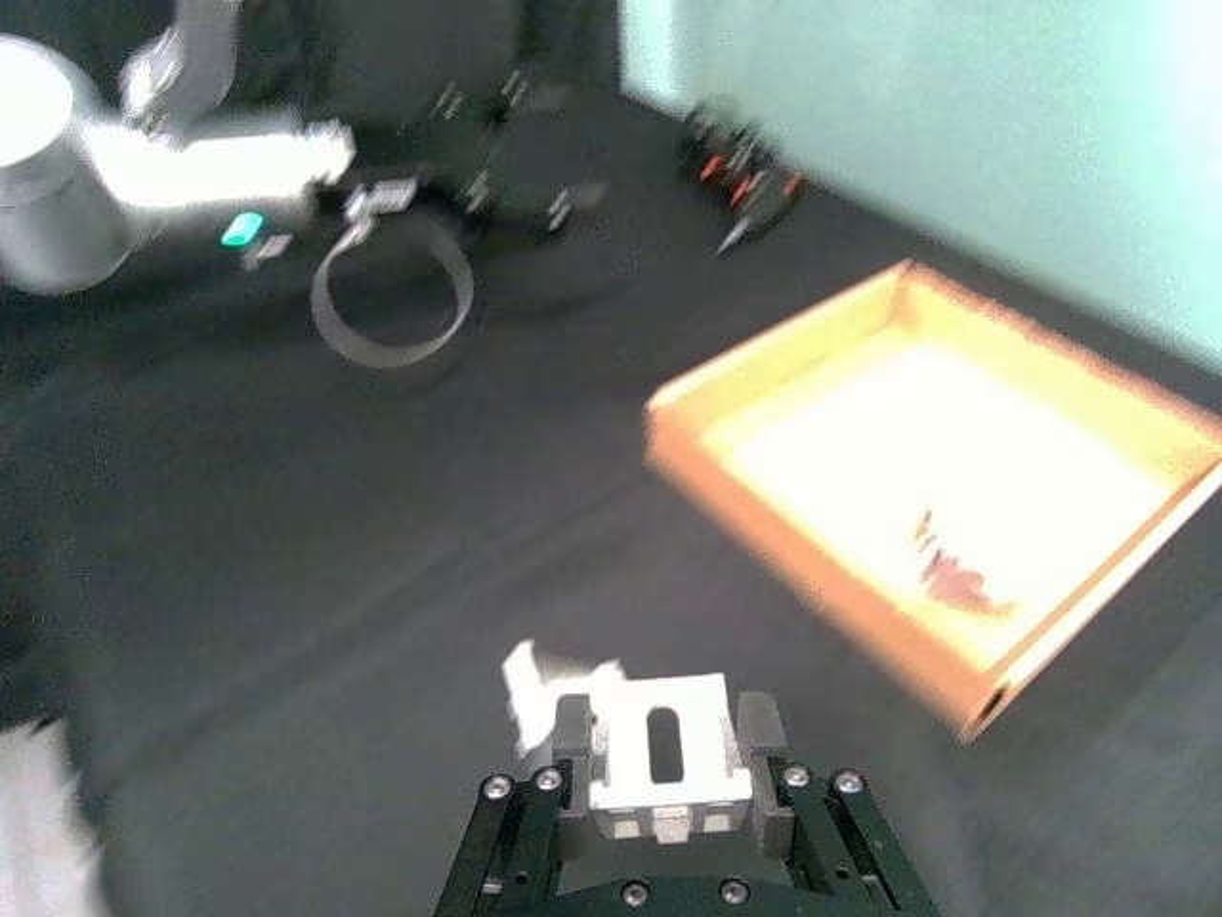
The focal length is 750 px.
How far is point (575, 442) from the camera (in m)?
0.41
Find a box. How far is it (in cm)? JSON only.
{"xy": [957, 482], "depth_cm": 38.2}
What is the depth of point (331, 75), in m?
0.82
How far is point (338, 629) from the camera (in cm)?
32.3
